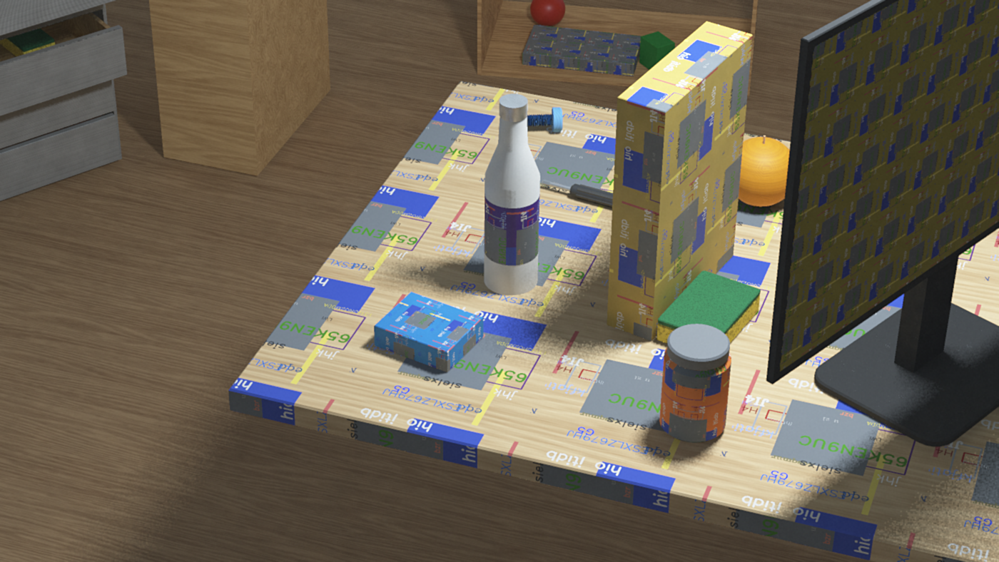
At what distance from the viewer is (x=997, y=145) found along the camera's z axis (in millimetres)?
2129

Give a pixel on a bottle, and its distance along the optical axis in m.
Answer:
(511, 205), 2.290 m

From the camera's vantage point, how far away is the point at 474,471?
10.524 feet

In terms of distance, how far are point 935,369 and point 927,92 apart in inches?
14.94

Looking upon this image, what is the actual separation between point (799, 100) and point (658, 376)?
499 mm

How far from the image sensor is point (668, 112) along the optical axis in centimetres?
213.3

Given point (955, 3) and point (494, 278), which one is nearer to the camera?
point (955, 3)

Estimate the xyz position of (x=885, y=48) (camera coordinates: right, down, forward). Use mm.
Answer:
(342, -206, 1883)

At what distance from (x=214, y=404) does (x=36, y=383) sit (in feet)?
0.959

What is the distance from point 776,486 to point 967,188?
13.90 inches

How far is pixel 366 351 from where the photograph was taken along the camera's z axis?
2.269 m

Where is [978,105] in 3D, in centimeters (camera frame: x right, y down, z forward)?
(46.5, -17.0, 206.2)

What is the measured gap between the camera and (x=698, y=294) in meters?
2.312

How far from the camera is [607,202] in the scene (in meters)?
2.497

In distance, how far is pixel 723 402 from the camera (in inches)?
83.77

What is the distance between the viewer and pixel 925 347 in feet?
7.307

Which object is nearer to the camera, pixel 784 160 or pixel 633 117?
pixel 633 117

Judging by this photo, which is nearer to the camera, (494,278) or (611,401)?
(611,401)
